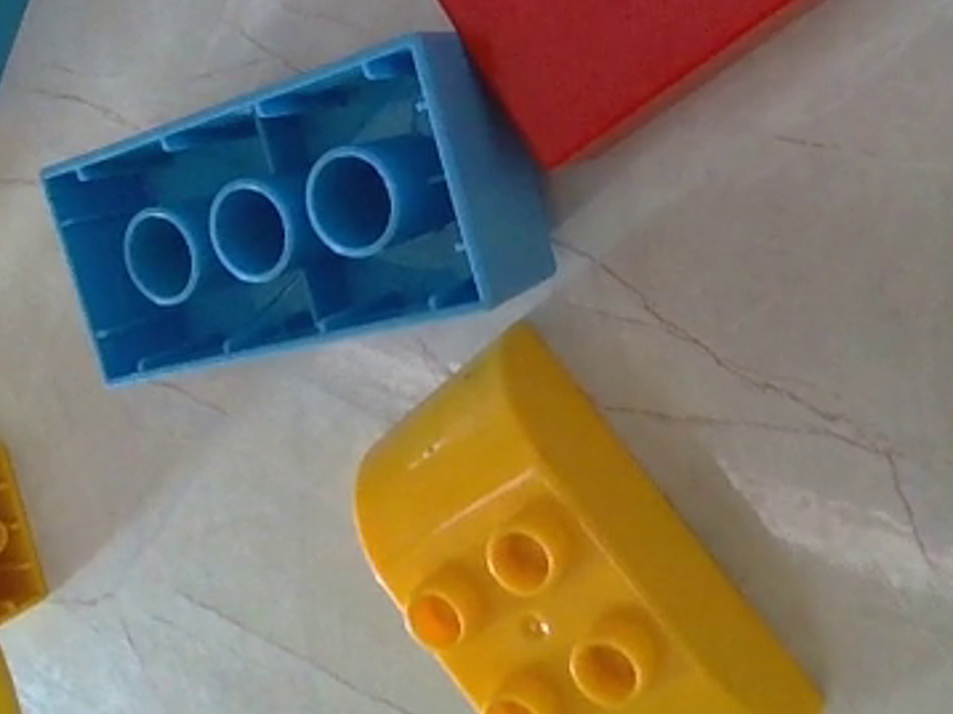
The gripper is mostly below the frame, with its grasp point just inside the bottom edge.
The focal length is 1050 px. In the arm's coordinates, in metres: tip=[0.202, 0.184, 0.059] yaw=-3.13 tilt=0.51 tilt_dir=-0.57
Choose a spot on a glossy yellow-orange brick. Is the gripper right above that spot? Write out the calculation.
Glossy yellow-orange brick: at (571, 582)
Going straight down, the gripper lands at: (629, 537)
Offset right in the image ≈ -0.006 m
Offset up in the image ≈ -0.006 m
Image right, in the arm's axes = (cos(yaw), sin(yaw)) = (cos(-3.13), sin(-3.13)) = (-1.000, -0.012)
Image up, in the arm's axes = (-sin(yaw), cos(yaw)) = (0.012, -1.000)
Move = offset right × image right + offset up × image up = -0.006 × (-1.000, -0.012) + (-0.006) × (0.012, -1.000) = (0.006, 0.006) m
New position = tip + move = (0.202, 0.184) + (0.006, 0.006) = (0.208, 0.190) m
Distance to move = √(0.006² + 0.006²) = 0.008 m
Lined up (within 0.02 m)? 0.008 < 0.02, so yes
